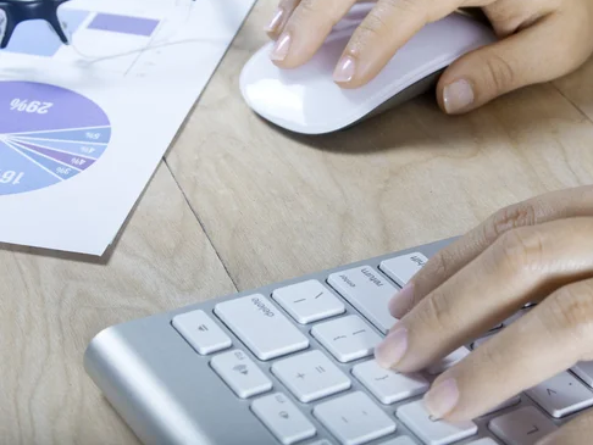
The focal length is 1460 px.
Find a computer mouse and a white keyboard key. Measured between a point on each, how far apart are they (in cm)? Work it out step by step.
Computer mouse: pixel (352, 106), depth ≈ 50.5 cm
White keyboard key: pixel (259, 321), depth ≈ 39.7 cm
Offset across the image ≈ 7.0 cm
Depth offset = 50.5 − 39.7 = 10.8 cm
Distance = √(offset across the image² + depth offset²) = √(7.0² + 10.8²) = 12.9 cm
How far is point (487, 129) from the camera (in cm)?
52.7
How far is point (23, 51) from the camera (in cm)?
54.4
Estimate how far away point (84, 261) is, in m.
0.441
